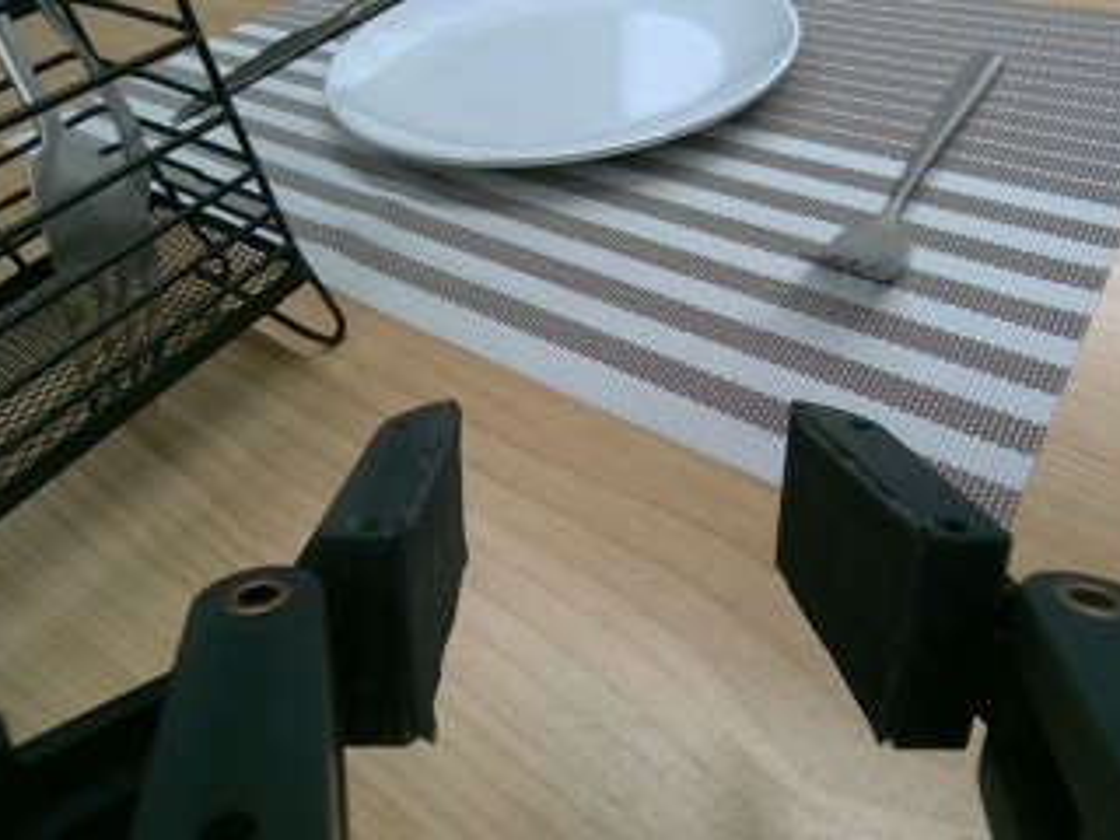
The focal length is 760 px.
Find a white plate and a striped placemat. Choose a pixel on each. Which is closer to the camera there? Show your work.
White plate: at (474, 82), depth: about 33.5 cm
Striped placemat: at (607, 271), depth: about 24.2 cm
Depths: 24.2 < 33.5
Answer: striped placemat
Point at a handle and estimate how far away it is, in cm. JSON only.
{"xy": [974, 78], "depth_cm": 29.2}
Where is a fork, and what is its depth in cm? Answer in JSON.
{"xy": [866, 253], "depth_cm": 22.9}
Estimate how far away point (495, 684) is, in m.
0.16
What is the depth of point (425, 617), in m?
0.08
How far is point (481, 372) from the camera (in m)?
0.22
